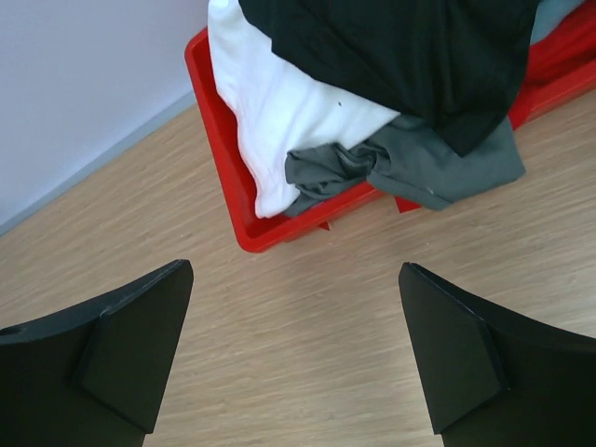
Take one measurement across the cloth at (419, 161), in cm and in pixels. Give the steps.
Physical size ≈ 18.3 cm
Opposite edges: (286, 167), (520, 158)
Apparent size = √((520 - 286)² + (167 - 158)²) = 234 px
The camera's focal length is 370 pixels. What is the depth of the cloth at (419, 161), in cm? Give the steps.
Depth = focal length · physical size / apparent size = 370 · 18.3 / 234 = 28.9 cm
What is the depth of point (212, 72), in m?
0.443
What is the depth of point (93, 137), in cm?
60.2
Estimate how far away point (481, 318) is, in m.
0.085
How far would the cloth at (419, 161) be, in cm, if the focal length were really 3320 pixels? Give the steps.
Depth = focal length · physical size / apparent size = 3320 · 18.3 / 234 = 259.6 cm
